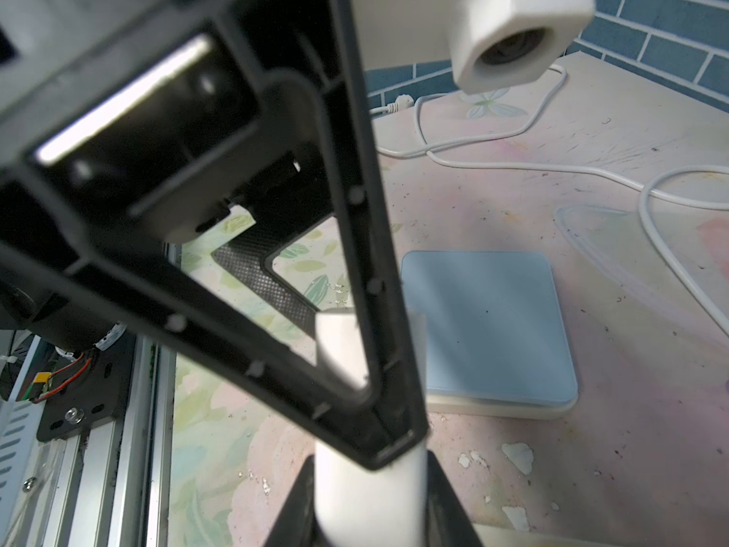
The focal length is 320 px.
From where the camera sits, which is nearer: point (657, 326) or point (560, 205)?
point (657, 326)

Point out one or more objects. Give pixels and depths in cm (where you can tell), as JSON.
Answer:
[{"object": "blue-topped scale", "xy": [489, 326], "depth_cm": 24.9}, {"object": "white block", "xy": [340, 346]}]

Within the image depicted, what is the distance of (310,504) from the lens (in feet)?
0.221

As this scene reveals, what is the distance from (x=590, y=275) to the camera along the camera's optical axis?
303 millimetres

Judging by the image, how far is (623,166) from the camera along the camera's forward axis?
1.273 ft

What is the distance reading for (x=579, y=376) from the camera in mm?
250

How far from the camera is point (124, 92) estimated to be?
43 millimetres

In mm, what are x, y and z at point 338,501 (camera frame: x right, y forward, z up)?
(-5, 65, -43)

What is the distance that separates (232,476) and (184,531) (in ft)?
0.137

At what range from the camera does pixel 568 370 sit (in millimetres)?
221

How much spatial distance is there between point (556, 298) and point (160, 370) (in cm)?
35.4

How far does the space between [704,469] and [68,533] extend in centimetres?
43.8

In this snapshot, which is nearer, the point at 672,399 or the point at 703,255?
the point at 672,399

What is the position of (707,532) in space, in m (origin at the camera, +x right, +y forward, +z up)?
(0.201, 0.187, -0.141)

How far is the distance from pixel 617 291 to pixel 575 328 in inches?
2.23

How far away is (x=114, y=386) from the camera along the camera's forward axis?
0.285m

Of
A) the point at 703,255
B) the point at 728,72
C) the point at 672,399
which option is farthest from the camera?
the point at 728,72

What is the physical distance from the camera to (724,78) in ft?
1.372
